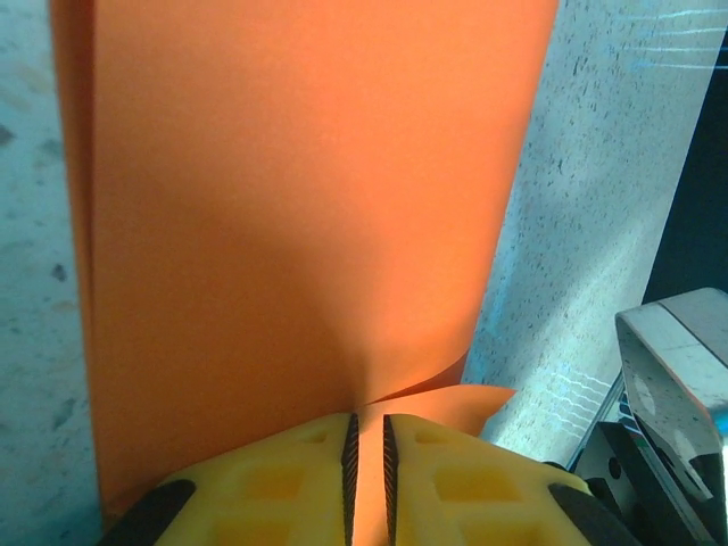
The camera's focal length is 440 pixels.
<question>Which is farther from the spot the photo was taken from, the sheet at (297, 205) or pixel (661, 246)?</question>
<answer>pixel (661, 246)</answer>
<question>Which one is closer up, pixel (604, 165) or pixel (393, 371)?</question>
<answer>pixel (393, 371)</answer>
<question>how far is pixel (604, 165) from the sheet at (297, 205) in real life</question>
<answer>191mm</answer>
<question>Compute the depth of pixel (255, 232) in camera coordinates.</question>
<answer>65mm</answer>
